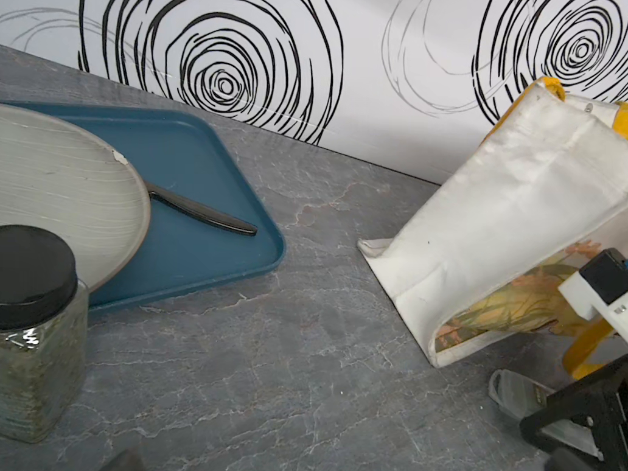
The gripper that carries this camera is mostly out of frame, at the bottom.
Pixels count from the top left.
The black-lidded jar lies to the gripper's left.
To reach the canvas bag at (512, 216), the hand has to go right.
The depth of the canvas bag is 33.2 cm.
Looking down the gripper's axis, the fingertips are behind the black-lidded jar by 6.3 cm.
